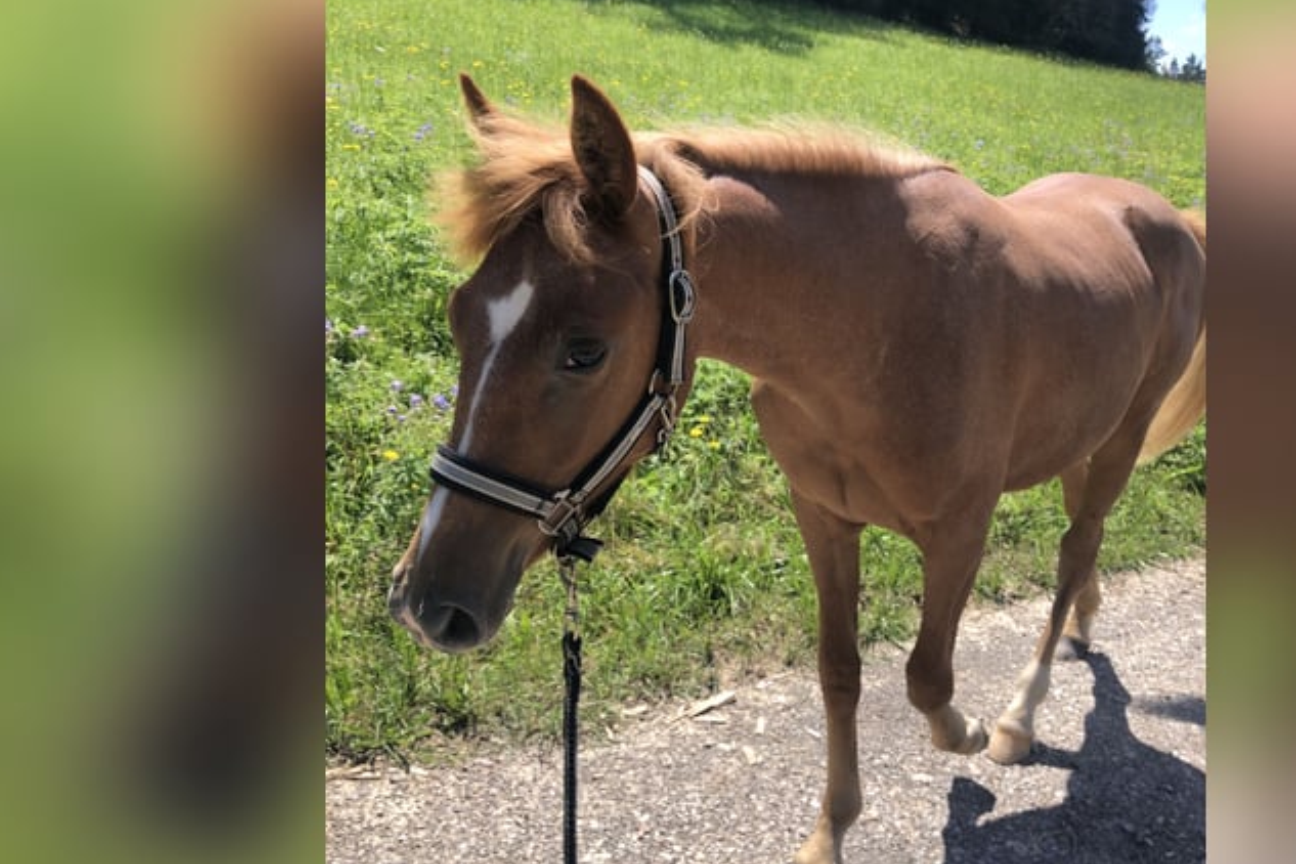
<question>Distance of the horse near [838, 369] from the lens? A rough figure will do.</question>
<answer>Roughly 69 inches.</answer>
